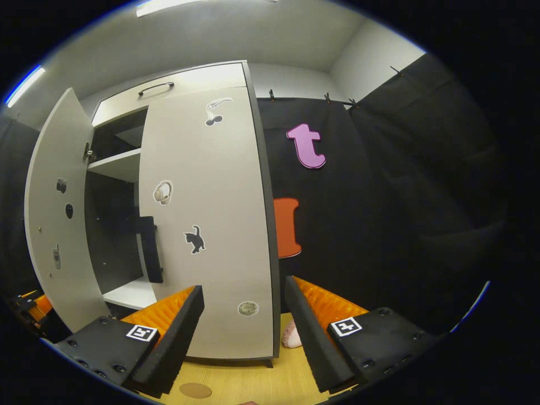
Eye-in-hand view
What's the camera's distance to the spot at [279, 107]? The camera is separated from the spot at [279, 107] by 36.0 inches.
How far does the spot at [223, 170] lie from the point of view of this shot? The camera is separated from the spot at [223, 170] by 13.5 inches.
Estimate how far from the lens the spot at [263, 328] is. The range from the camera to the spot at [263, 328] is 13.1 inches.
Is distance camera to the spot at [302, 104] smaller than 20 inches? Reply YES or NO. NO.
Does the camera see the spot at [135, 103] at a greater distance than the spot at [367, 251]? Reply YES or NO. NO.
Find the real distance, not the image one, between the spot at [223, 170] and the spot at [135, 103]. Measured in 3D, the distance from the spot at [223, 170] to the spot at [135, 103] is 15.2 inches.
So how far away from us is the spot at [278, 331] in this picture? In camera coordinates, the spot at [278, 331] has a depth of 13.8 inches.
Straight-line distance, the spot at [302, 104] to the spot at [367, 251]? The straight-line distance between the spot at [302, 104] and the spot at [367, 251] is 40.1 inches.
